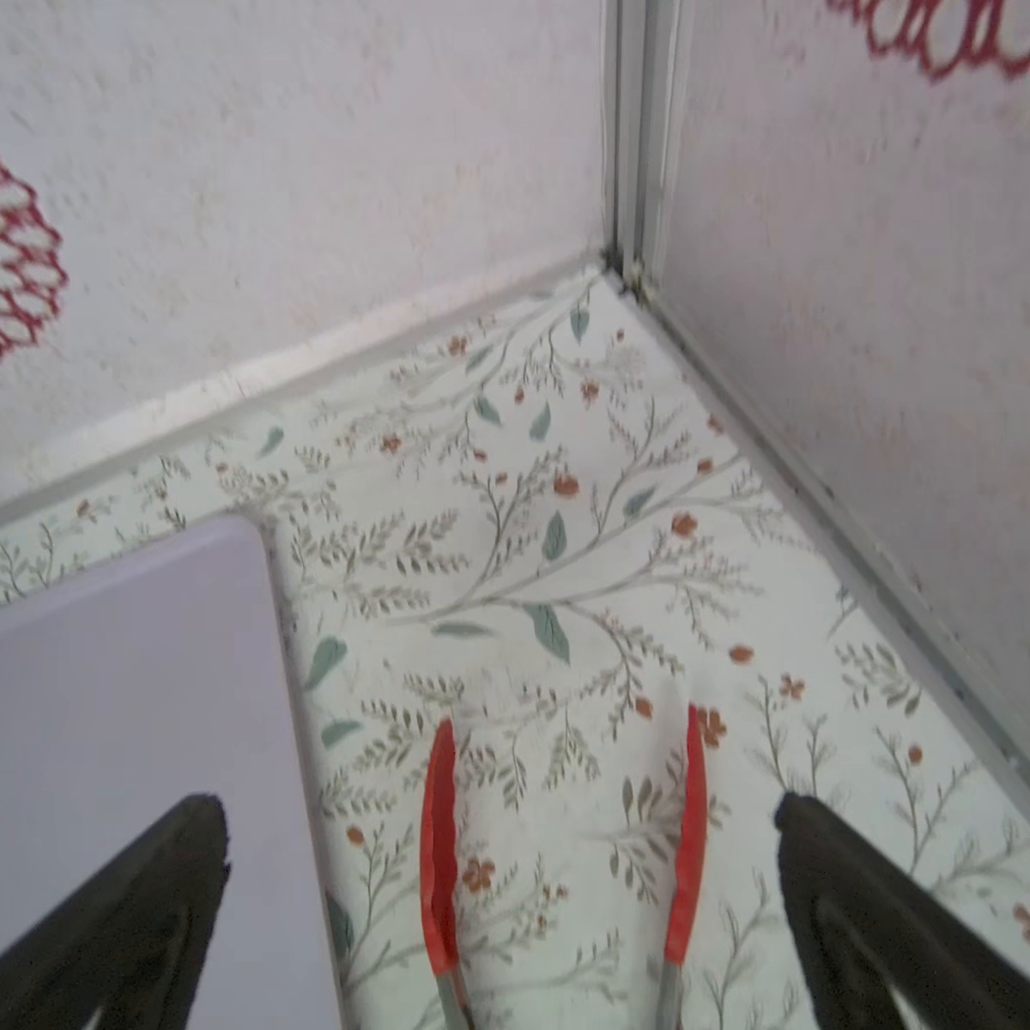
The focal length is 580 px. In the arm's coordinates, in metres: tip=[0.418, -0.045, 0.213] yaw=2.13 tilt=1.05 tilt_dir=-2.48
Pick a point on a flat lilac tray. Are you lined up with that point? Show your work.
Flat lilac tray: at (42, 758)
Where the gripper would land, going straight down: (575, 872)
Error right in the image ≈ -0.292 m
Error up in the image ≈ 0.054 m
Image right, in the arm's axes = (cos(yaw), sin(yaw)) = (cos(2.13), sin(2.13)) = (-0.531, 0.848)
Image up, in the arm's axes = (-sin(yaw), cos(yaw)) = (-0.848, -0.531)
Move = error right × image right + error up × image up = -0.292 × (-0.531, 0.848) + 0.054 × (-0.848, -0.531) = (0.109, -0.276) m
Target = tip + move = (0.418, -0.045) + (0.109, -0.276) = (0.527, -0.321) m
Length of the move = √(0.109² + (-0.276)²) = 0.297 m
Lined up (within 0.02 m)? 0.297 ≥ 0.02, so no
